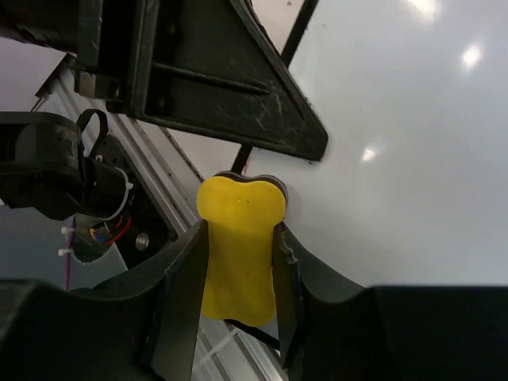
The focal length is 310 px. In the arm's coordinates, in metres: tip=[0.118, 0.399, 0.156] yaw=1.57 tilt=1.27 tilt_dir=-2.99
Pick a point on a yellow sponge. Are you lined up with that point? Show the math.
Yellow sponge: pixel (239, 239)
Going straight down, the gripper lands at: (241, 229)
Gap right in the image ≈ 0.003 m
Gap up in the image ≈ -0.006 m
Image right, in the arm's axes = (cos(yaw), sin(yaw)) = (cos(1.57), sin(1.57)) = (0.001, 1.000)
Image up, in the arm's axes = (-sin(yaw), cos(yaw)) = (-1.000, 0.001)
Move = gap right · image right + gap up · image up = 0.003 · (0.001, 1.000) + (-0.006) · (-1.000, 0.001) = (0.006, 0.003) m
New position = tip + move = (0.118, 0.399) + (0.006, 0.003) = (0.124, 0.402) m
Length of the move = √(0.006² + 0.003²) = 0.007 m
Lined up (within 0.02 m)? 0.007 < 0.02, so yes
